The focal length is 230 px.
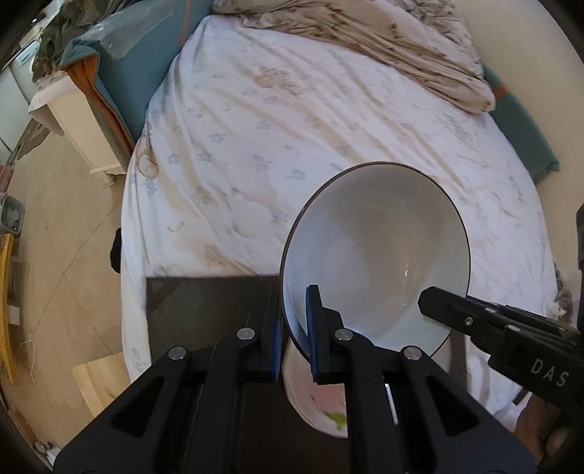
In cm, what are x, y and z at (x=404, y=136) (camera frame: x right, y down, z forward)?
(23.8, -21.1, 40.7)

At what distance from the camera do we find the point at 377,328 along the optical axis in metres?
0.137

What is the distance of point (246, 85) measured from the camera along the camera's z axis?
371 mm

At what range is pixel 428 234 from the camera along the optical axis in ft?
0.415

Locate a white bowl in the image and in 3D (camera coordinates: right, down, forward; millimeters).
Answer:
[376, 251], at (57, 12, 147)

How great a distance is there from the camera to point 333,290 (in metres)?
0.140

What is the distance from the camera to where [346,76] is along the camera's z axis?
47.6cm

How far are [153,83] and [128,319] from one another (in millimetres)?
413

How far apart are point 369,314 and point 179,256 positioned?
223 millimetres

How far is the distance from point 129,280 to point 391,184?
30.0 centimetres

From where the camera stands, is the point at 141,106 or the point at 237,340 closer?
the point at 237,340

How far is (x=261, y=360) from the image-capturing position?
6.9 centimetres

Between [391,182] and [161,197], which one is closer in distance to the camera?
[391,182]

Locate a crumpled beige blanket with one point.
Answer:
[383,39]

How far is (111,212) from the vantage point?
0.684 meters

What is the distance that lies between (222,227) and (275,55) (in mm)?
513

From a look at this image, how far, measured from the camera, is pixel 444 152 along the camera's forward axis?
1.394ft

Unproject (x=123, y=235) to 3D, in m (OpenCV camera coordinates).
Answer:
(-0.227, 0.002, 0.238)

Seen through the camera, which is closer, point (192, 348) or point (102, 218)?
point (192, 348)
